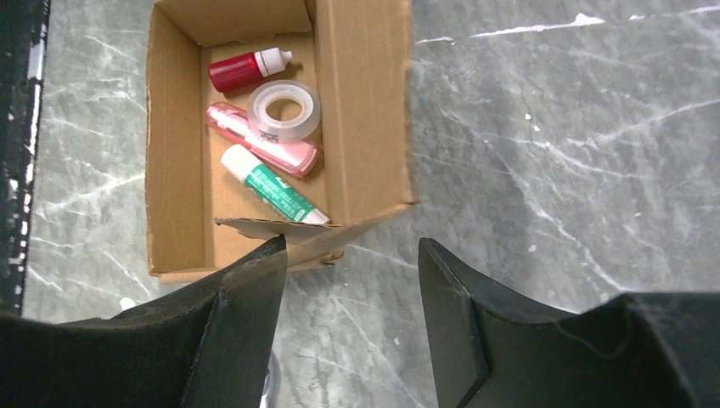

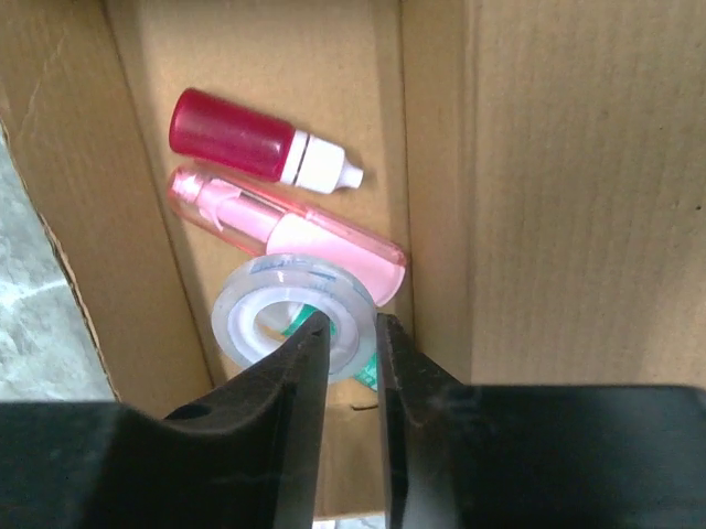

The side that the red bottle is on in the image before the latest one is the left.
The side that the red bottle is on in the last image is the left.
